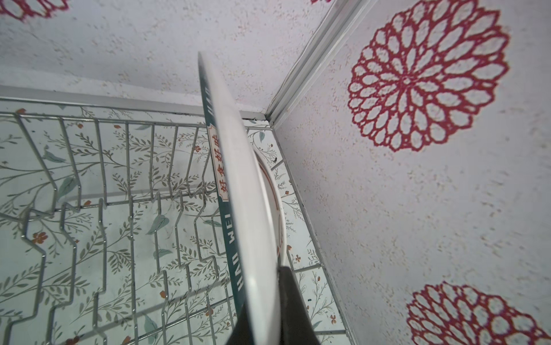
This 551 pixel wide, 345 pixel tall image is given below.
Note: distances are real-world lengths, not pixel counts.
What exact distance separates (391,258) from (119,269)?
1.407 ft

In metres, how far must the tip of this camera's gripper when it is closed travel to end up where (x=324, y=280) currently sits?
0.345

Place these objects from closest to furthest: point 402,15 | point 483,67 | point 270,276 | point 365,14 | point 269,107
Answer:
point 270,276
point 483,67
point 402,15
point 365,14
point 269,107

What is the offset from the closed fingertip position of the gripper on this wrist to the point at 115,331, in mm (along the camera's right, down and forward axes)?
(-185, 125, 129)

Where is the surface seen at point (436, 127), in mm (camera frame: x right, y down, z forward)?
(243, -58, 286)

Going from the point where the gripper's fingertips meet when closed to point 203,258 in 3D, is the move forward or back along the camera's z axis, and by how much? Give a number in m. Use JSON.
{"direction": "forward", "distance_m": 0.201}

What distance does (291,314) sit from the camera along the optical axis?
65mm

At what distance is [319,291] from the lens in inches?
14.52

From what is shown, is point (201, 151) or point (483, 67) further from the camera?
point (201, 151)

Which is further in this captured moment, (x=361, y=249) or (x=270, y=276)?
(x=361, y=249)

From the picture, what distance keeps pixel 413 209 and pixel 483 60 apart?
0.207 meters

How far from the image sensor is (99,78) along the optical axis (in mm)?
336

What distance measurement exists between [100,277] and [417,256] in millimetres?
461

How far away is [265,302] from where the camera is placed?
6.6 cm

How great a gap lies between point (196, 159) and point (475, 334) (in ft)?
1.633

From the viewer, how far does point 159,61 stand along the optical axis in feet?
1.139

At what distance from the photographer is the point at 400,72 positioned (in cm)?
31.8

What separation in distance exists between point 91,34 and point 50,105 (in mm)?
123

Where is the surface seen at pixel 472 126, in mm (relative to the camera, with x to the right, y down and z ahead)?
(266, -52, 256)

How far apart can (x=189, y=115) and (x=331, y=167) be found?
0.337 meters

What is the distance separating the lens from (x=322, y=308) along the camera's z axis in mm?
358

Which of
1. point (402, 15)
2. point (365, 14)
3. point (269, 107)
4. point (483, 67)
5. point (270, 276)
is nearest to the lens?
point (270, 276)

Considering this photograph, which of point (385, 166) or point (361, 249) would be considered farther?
point (361, 249)

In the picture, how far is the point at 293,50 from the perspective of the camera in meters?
0.417

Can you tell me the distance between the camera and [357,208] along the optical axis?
397 mm

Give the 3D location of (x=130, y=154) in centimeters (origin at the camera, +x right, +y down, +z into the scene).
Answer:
(-24.1, -2.3, 32.4)

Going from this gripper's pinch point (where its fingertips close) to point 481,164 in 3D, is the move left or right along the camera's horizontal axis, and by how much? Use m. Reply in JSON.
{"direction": "right", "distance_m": 0.272}
